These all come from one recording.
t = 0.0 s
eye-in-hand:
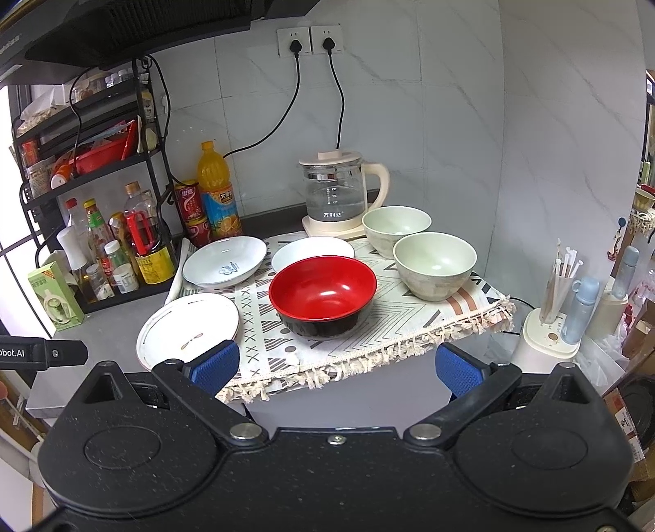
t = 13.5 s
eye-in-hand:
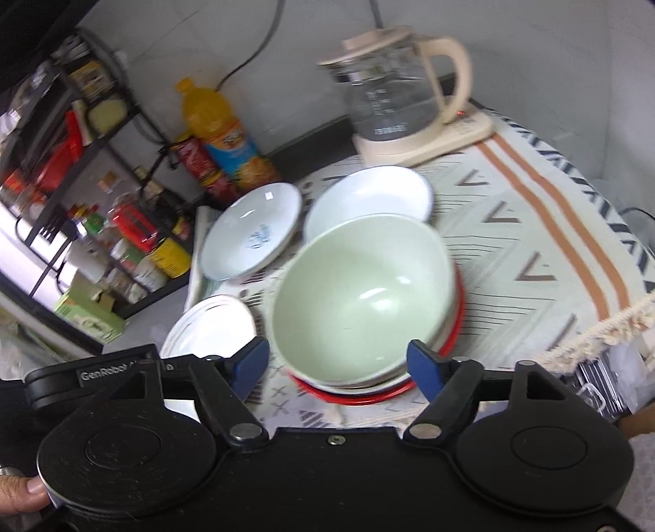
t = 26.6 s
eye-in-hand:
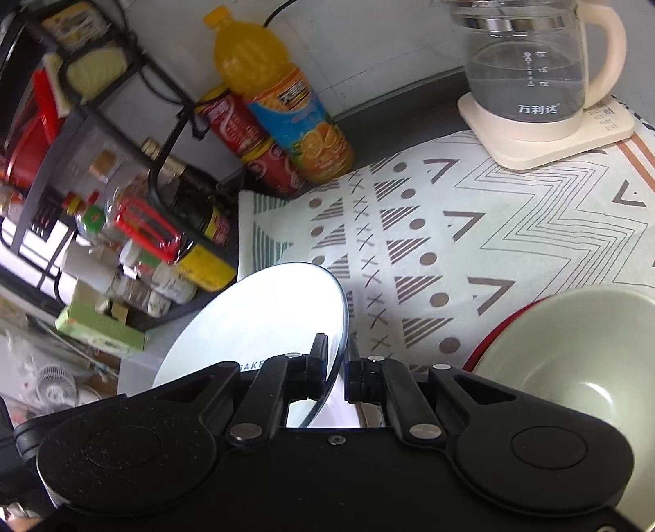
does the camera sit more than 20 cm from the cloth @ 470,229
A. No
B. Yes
B.
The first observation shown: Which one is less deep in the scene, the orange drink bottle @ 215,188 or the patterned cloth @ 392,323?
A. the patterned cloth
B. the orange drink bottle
A.
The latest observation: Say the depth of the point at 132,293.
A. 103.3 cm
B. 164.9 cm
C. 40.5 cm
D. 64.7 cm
C.
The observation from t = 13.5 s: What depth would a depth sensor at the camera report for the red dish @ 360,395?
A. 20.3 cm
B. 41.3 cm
A.
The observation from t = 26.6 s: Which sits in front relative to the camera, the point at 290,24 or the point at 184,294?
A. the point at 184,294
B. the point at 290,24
B.
